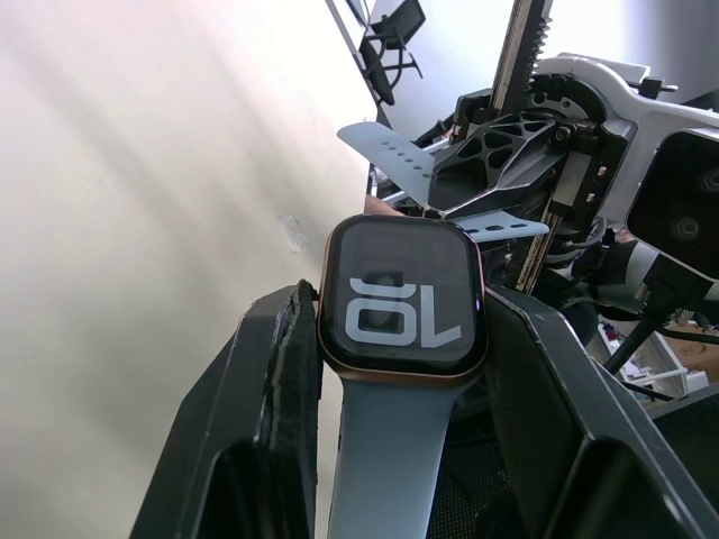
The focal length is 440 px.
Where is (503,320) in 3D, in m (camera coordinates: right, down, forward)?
(0.028, 0.010, 0.083)

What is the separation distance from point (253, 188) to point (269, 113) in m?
0.064

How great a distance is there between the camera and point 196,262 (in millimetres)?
149

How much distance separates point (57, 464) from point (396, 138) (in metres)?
0.145

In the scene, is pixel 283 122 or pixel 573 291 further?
pixel 573 291

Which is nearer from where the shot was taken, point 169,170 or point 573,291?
point 169,170

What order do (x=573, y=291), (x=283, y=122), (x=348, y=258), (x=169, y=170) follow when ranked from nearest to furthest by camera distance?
(x=348, y=258) → (x=169, y=170) → (x=283, y=122) → (x=573, y=291)

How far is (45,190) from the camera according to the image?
10.9cm

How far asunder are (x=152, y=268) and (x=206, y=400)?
8.1 centimetres

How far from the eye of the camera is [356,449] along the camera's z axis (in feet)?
0.299

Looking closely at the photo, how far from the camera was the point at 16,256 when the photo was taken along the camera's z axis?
9.7 centimetres

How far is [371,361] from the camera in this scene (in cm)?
8.2

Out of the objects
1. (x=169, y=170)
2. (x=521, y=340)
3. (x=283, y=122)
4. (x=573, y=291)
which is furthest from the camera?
(x=573, y=291)

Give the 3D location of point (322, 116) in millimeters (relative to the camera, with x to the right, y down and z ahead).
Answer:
(-25, -112, 324)

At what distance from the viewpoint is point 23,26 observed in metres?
0.119

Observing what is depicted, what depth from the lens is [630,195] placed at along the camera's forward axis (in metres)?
0.161

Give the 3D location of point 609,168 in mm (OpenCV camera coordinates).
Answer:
(88, -35, 152)

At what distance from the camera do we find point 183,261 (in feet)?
0.471

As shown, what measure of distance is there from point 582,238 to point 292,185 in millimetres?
142

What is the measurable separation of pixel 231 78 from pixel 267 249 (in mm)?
93

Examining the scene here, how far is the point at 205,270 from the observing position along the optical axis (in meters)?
0.151

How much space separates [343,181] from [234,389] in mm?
265
